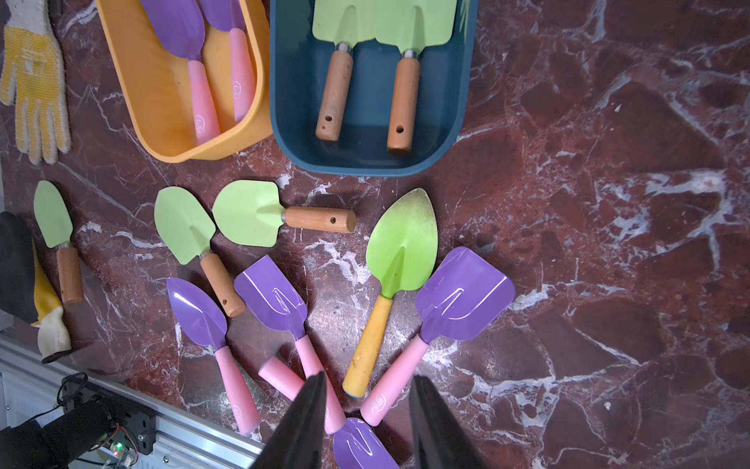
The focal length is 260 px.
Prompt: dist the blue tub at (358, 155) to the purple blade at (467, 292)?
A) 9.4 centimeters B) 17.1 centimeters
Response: B) 17.1 centimeters

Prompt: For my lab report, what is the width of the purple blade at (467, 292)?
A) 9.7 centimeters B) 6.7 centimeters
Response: B) 6.7 centimeters

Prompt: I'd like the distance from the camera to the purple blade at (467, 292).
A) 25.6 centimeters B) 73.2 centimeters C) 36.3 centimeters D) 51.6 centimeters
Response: A) 25.6 centimeters

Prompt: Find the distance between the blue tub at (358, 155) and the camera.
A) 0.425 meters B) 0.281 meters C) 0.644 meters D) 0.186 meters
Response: B) 0.281 meters

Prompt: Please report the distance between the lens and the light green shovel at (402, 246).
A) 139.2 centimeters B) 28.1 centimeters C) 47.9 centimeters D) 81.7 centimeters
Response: B) 28.1 centimeters

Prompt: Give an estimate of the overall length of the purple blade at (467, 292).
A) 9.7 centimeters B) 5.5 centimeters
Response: A) 9.7 centimeters

